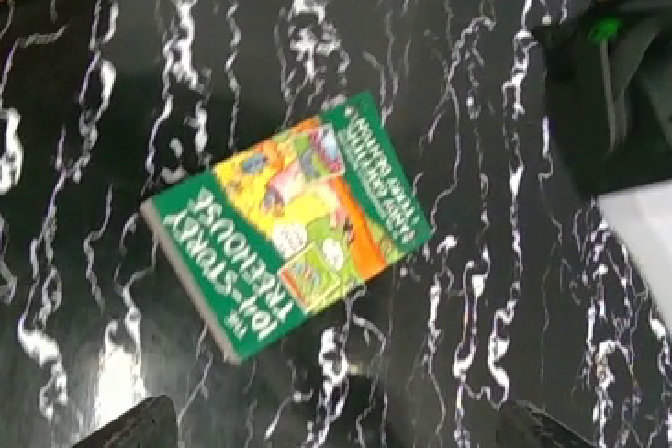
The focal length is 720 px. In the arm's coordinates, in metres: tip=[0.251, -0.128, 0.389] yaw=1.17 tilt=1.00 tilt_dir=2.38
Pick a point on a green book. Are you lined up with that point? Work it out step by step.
Green book: pixel (300, 219)
Spot straight below the gripper: (74, 366)
Gap right in the picture ≈ 0.154 m
Gap up in the picture ≈ 0.112 m
Picture right, in the arm's axes = (cos(yaw), sin(yaw)) = (cos(1.17), sin(1.17)) = (0.390, 0.921)
Picture up, in the arm's axes = (-sin(yaw), cos(yaw)) = (-0.921, 0.390)
Move = gap right × picture right + gap up × picture up = 0.154 × (0.390, 0.921) + 0.112 × (-0.921, 0.390) = (-0.043, 0.186) m
Goal = tip + move = (0.251, -0.128) + (-0.043, 0.186) = (0.208, 0.058) m
Distance to move = √((-0.043)² + 0.186²) = 0.191 m
Lined up (within 0.02 m)? 0.191 ≥ 0.02, so no
